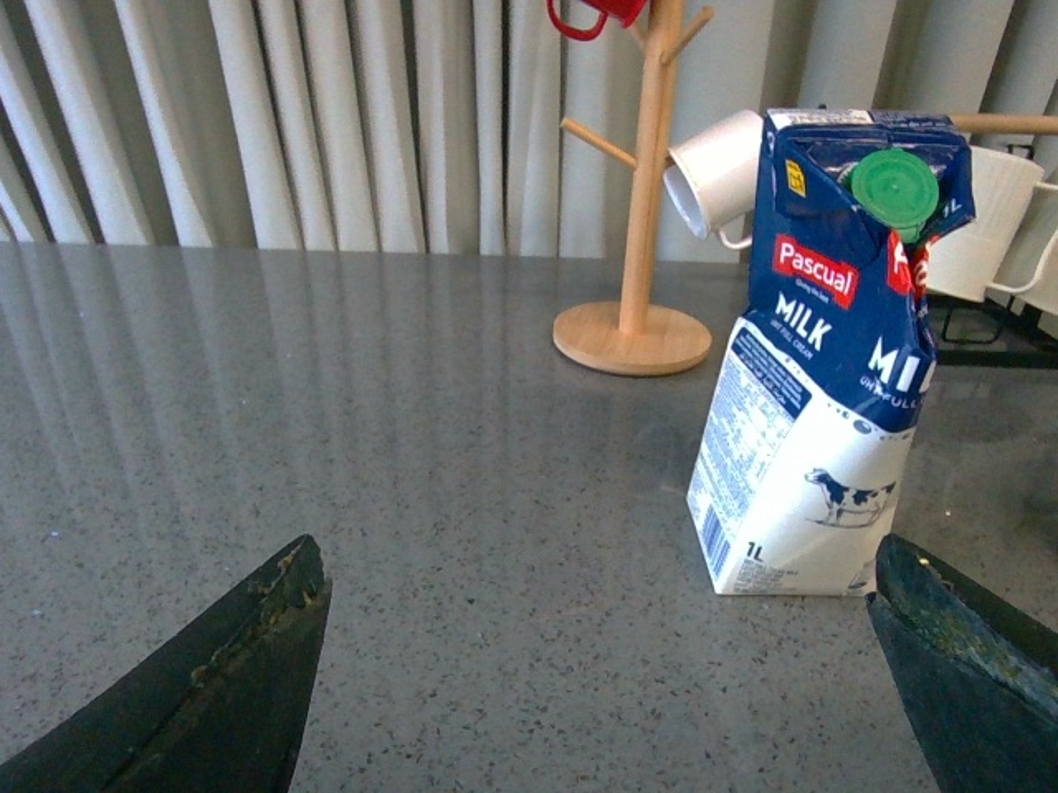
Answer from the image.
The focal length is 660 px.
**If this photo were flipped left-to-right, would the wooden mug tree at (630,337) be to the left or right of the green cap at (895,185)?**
Right

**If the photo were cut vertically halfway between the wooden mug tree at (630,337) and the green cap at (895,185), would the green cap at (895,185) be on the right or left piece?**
Right

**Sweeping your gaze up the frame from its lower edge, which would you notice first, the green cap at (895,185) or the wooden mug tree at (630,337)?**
The wooden mug tree

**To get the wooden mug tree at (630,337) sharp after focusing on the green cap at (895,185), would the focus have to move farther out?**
Yes

